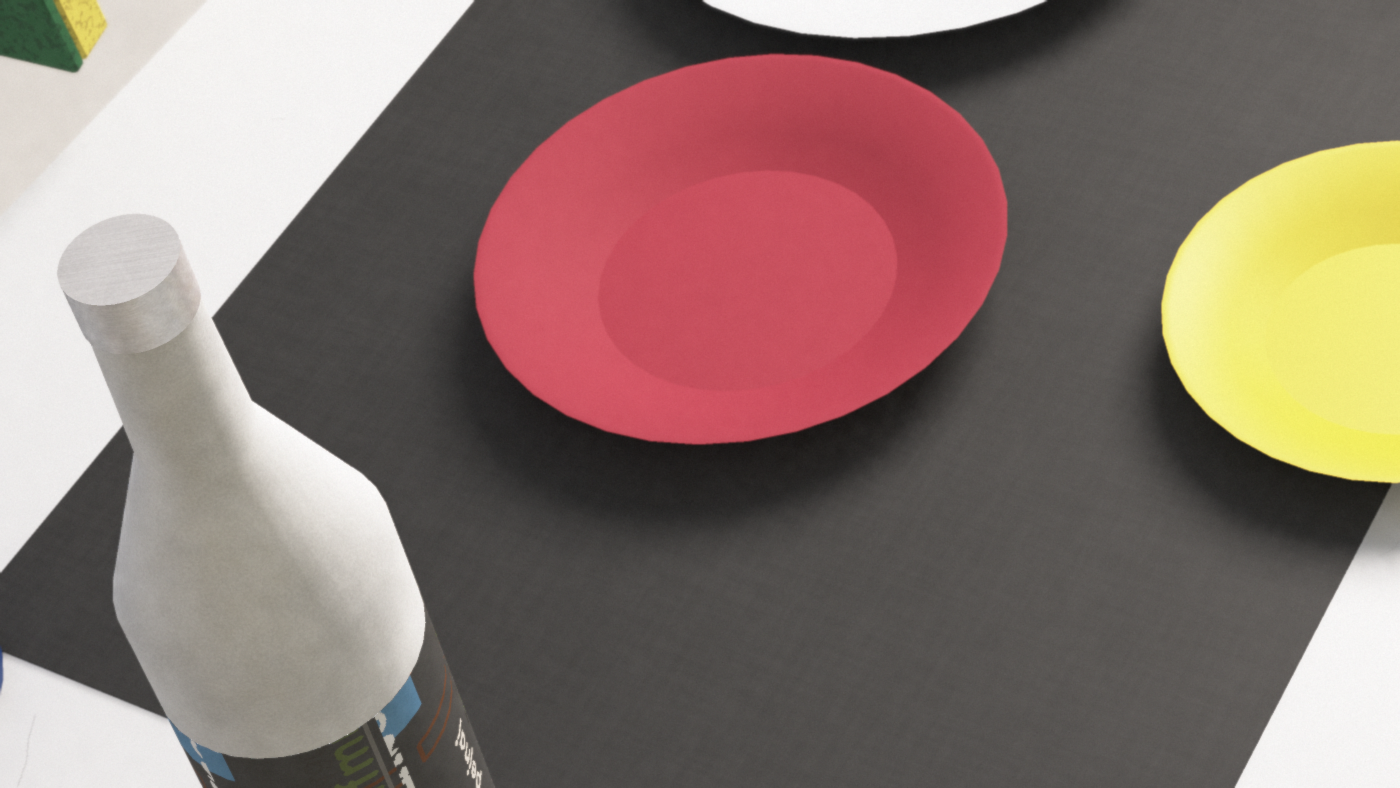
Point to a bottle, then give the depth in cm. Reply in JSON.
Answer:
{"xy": [255, 556], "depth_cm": 77.4}

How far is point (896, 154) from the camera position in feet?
3.684

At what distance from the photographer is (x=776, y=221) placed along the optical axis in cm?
112.2

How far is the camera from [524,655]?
101.4 centimetres

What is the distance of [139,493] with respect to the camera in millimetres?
774

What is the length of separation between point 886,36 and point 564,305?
17.9cm

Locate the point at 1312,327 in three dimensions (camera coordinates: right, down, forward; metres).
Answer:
(0.208, -0.023, 1.045)

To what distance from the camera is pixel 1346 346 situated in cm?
103.7

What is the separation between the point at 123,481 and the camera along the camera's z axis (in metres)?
1.097

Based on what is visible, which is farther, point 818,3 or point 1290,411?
point 818,3

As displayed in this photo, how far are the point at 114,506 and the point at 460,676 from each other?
0.159 m

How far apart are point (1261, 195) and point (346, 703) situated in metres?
0.418

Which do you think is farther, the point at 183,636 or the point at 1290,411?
the point at 1290,411

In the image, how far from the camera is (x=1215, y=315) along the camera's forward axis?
1.044 m

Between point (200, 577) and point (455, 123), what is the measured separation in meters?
0.446

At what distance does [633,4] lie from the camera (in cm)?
122.3

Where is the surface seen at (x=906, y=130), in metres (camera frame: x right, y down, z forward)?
(0.075, -0.096, 1.123)

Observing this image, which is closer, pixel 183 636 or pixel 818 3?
pixel 183 636
